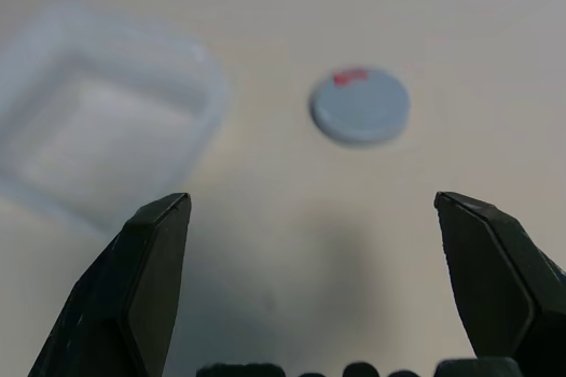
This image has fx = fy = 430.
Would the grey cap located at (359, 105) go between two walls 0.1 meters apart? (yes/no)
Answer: Yes
